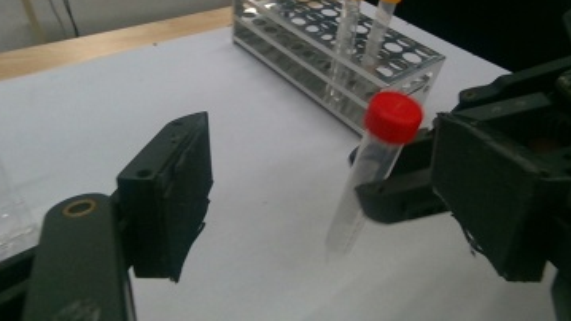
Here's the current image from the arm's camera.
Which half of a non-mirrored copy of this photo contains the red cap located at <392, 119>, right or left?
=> right
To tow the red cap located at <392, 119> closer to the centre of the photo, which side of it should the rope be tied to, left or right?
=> left
